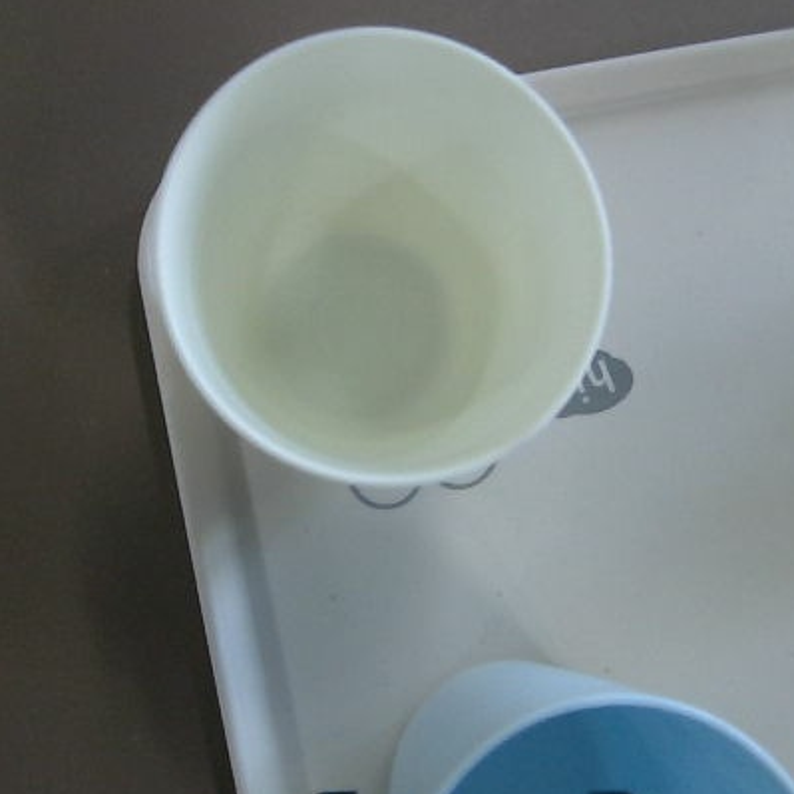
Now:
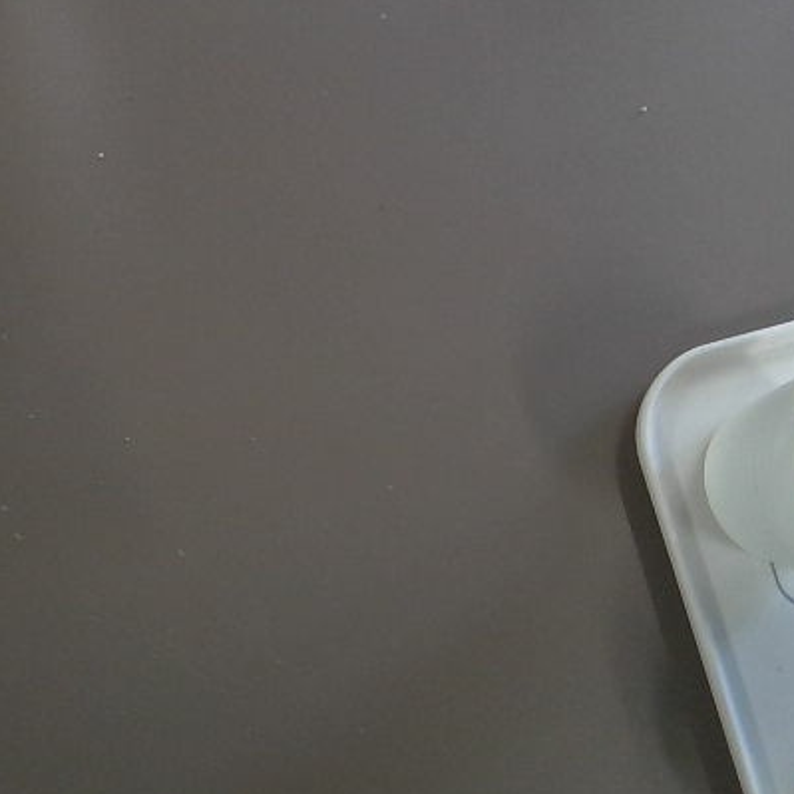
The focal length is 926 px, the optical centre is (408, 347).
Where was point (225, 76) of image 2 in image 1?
out of view
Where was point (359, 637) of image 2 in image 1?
out of view
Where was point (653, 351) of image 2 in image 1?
hidden
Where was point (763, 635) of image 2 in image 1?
[313, 547]
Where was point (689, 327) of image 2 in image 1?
hidden
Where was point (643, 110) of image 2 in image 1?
out of view
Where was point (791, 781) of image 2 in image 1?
[327, 755]
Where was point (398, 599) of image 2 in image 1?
out of view
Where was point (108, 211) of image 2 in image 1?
out of view
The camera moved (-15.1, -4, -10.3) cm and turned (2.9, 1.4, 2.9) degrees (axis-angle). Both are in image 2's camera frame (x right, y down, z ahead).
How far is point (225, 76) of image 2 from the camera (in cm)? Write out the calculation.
In image 1: out of view, so can't triangulate
Estimated depth ≈ 33.7 cm
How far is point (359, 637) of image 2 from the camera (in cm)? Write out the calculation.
In image 1: out of view, so can't triangulate
Estimated depth ≈ 30.8 cm
